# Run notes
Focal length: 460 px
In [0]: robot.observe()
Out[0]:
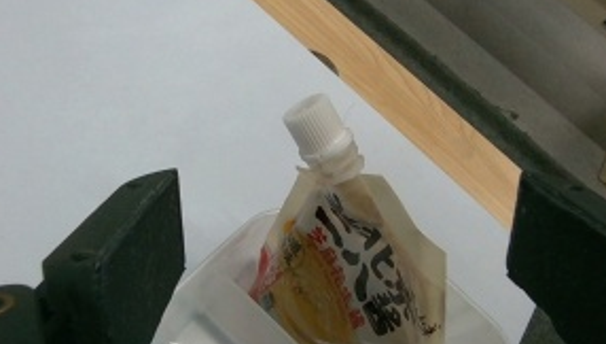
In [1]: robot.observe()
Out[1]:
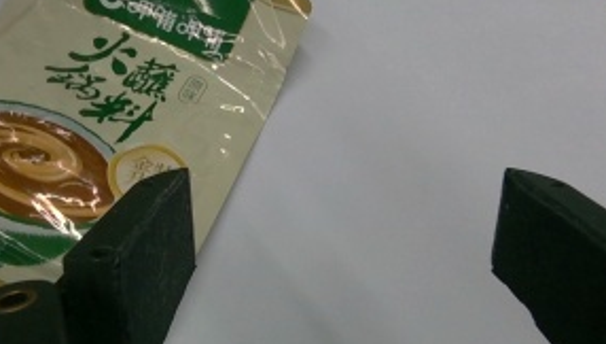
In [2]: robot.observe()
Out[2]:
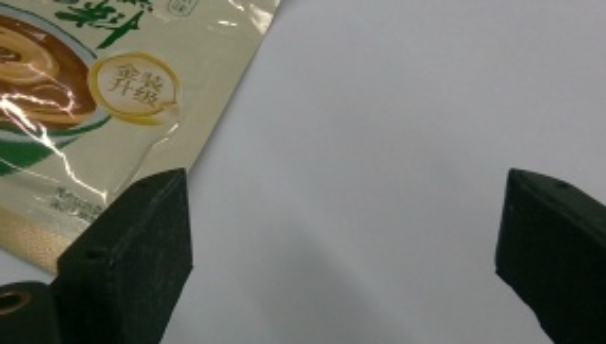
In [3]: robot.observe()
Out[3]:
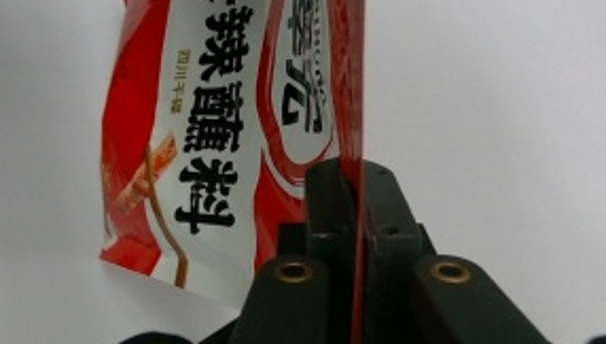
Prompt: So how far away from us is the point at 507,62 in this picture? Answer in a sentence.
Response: It's 31 centimeters away.

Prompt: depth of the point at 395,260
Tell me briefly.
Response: About 8 centimeters.

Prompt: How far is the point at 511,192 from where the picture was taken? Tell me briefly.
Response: Roughly 27 centimeters from the viewpoint.

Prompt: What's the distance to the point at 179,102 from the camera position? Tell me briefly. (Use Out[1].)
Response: Roughly 20 centimeters.

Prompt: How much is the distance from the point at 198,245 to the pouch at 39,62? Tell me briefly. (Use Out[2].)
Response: About 7 centimeters apart.

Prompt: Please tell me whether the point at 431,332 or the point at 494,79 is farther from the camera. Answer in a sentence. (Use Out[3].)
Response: It's the point at 494,79.

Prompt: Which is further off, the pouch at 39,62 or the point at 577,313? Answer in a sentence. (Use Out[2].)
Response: The pouch at 39,62 is farther.

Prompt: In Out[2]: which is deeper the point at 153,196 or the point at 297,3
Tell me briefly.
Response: Looks like the point at 297,3.

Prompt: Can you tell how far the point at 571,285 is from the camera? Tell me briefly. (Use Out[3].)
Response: Roughly 25 centimeters from the viewpoint.

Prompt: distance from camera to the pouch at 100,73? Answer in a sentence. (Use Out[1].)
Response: The depth is 19 centimeters.

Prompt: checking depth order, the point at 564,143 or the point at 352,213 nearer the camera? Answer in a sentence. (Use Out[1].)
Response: The point at 352,213 is closest.

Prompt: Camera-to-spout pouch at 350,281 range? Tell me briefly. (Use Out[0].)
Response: Depth: 19 centimeters.

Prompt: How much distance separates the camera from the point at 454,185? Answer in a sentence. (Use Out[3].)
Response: The point at 454,185 sits about 27 centimeters away.

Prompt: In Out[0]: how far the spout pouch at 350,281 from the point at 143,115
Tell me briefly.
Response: Looks like 19 centimeters.

